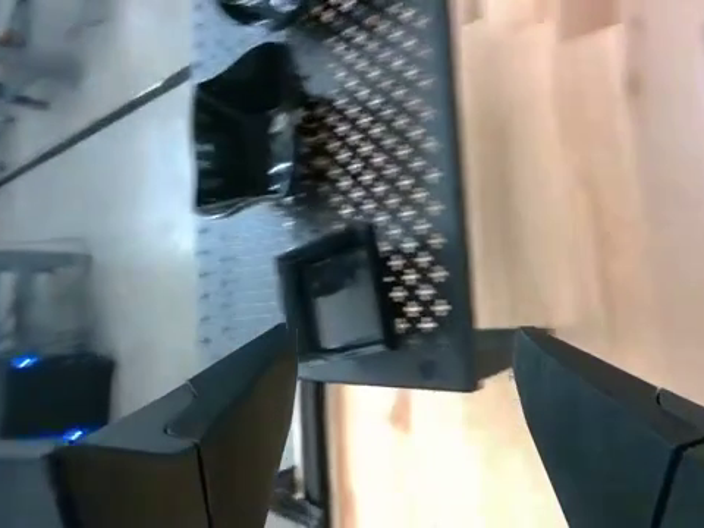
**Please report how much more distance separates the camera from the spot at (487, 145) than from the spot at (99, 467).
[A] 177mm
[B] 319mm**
B

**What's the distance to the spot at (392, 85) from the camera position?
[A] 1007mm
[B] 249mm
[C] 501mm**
B

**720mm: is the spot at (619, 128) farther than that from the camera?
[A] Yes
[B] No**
B

